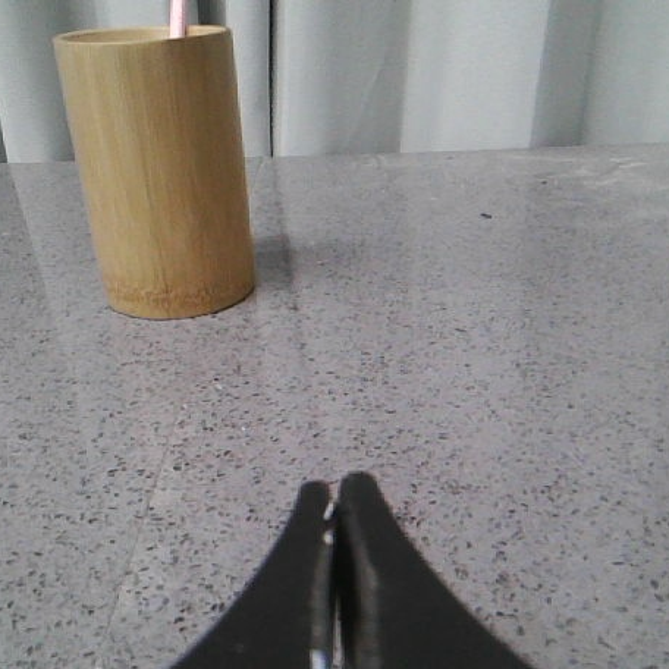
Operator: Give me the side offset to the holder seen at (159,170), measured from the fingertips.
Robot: I'd say 0.082 metres to the left.
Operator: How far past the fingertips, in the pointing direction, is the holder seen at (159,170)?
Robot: About 0.228 metres along the axis.
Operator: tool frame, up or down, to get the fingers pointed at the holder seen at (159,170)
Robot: It's up in the gripper's frame.
